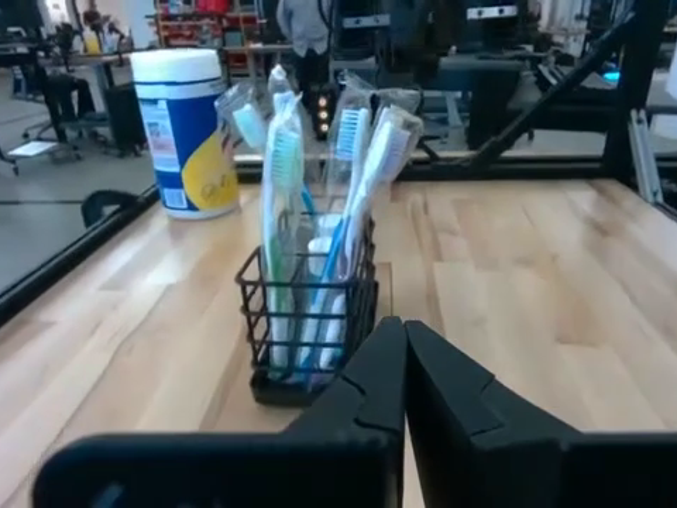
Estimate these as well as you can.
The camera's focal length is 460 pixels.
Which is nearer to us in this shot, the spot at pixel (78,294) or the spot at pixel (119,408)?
spot at pixel (119,408)
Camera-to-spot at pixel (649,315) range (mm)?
396
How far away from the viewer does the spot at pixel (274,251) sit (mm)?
276
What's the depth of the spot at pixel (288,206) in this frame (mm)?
264
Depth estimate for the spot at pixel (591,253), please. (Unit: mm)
504
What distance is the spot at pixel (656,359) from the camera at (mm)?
348
